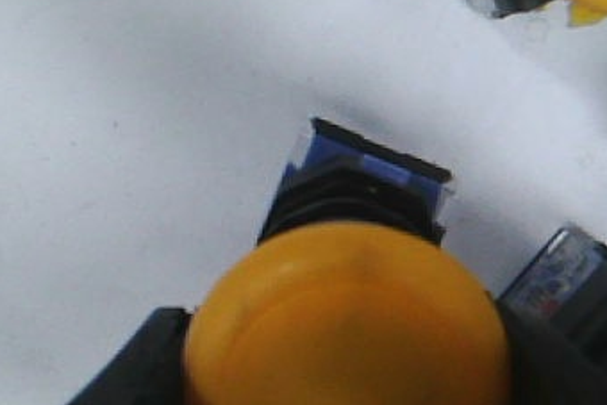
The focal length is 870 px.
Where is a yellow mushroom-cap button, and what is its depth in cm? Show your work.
Location: (349, 361)
Edges: (186, 380), (507, 380)
Size in pixels = 507 - 186 = 321 px
Physical size ≈ 3.8 cm
Distance = focal length · physical size / size in pixels = 870 · 3.8 / 321 = 10.3 cm
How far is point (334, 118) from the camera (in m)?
0.19
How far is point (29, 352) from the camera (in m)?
0.20
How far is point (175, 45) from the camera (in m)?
0.19
